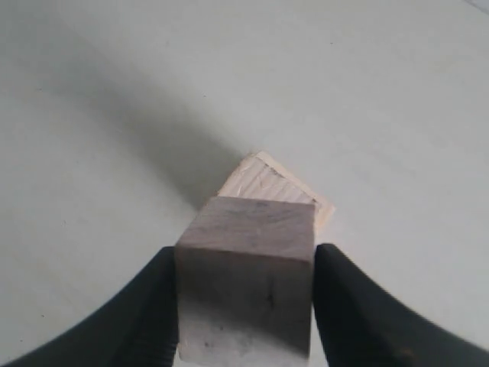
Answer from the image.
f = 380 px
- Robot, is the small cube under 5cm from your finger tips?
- Yep
